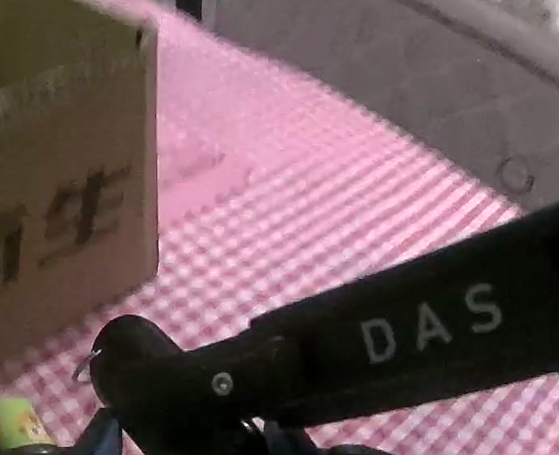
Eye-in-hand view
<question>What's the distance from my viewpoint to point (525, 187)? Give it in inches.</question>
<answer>22.0 inches</answer>
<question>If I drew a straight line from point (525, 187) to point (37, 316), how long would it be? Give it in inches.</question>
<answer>19.2 inches</answer>
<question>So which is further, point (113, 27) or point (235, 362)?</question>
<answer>point (113, 27)</answer>
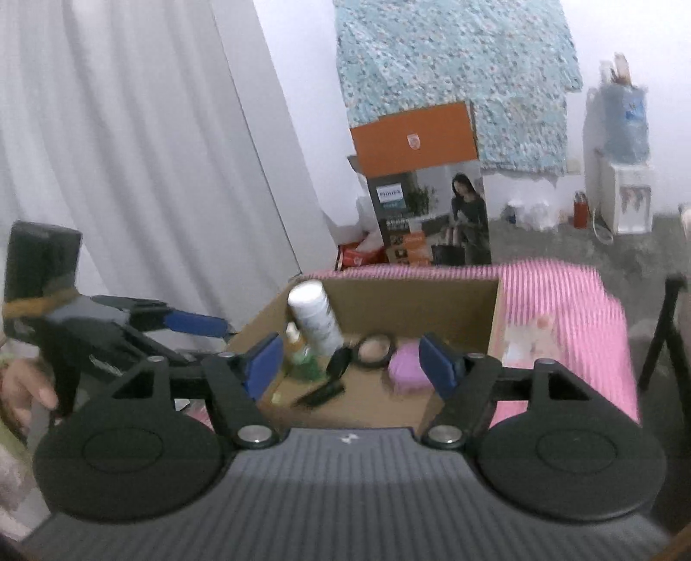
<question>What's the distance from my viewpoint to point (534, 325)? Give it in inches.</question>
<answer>15.7 inches</answer>
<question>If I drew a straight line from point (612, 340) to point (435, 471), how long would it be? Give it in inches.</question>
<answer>18.5 inches</answer>
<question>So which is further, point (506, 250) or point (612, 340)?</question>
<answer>point (506, 250)</answer>
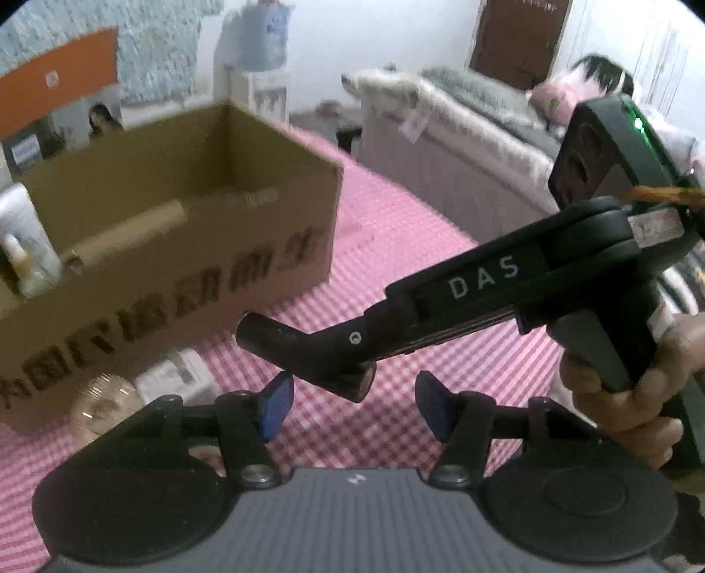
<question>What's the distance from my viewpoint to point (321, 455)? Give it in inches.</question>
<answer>7.5 inches</answer>
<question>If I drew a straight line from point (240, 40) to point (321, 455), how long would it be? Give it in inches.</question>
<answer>71.0 inches</answer>
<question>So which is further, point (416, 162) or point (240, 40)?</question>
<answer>point (240, 40)</answer>
